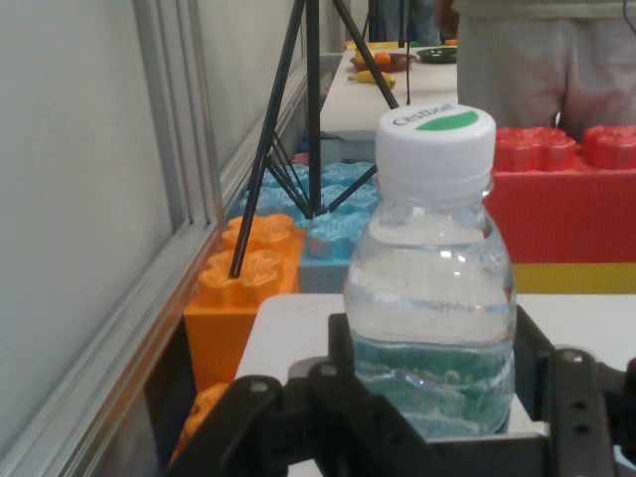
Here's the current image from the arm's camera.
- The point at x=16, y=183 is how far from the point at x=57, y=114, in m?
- 0.115 m
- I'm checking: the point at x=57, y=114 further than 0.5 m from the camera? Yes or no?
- yes
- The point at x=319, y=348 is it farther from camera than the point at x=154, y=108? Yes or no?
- no
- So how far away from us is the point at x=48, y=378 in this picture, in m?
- 0.644 m
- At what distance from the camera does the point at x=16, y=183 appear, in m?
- 0.600 m
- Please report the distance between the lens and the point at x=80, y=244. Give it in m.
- 0.724 m
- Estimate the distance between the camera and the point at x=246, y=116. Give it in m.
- 1.554 m
